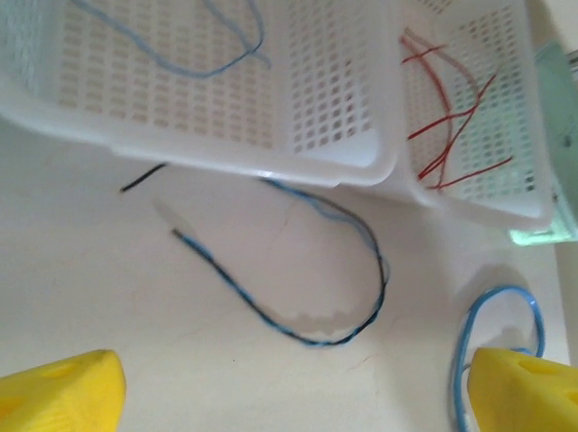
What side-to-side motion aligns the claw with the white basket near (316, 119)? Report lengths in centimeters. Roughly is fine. 2 centimeters right, more or less.
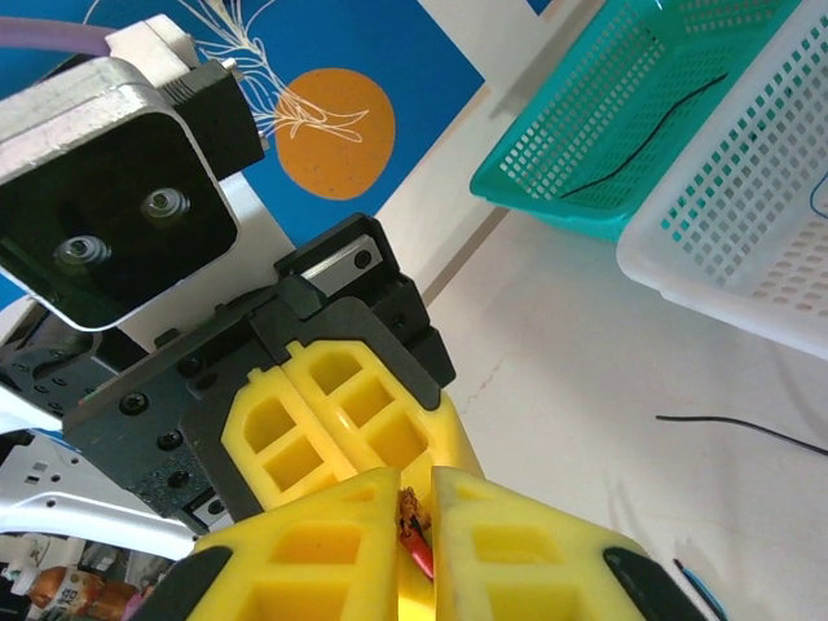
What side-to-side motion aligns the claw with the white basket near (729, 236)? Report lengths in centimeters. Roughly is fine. 24 centimeters right, more or less.
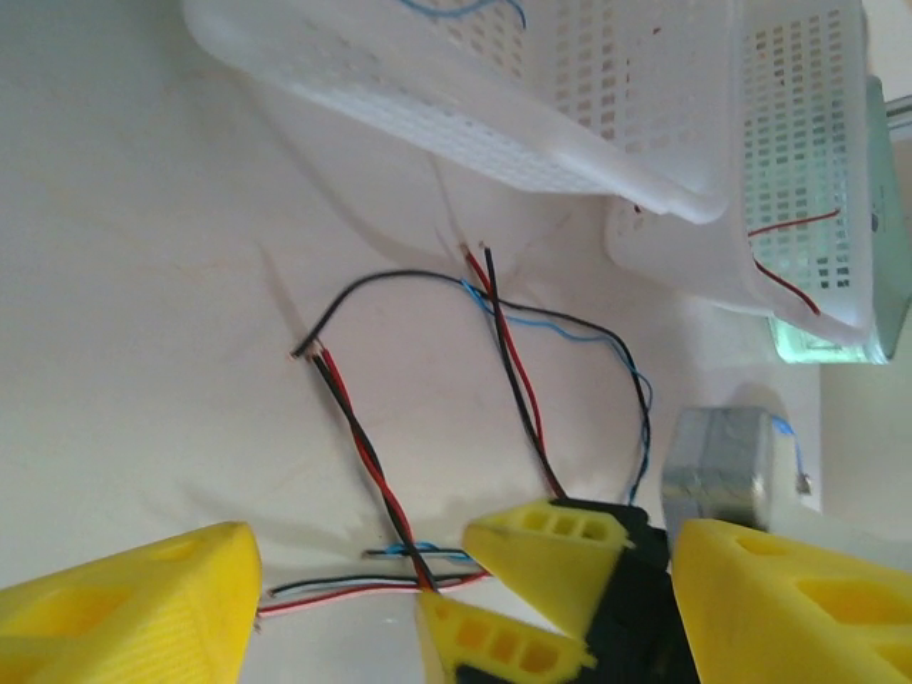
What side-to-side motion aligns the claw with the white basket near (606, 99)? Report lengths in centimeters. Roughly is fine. 8 centimeters right, more or less.
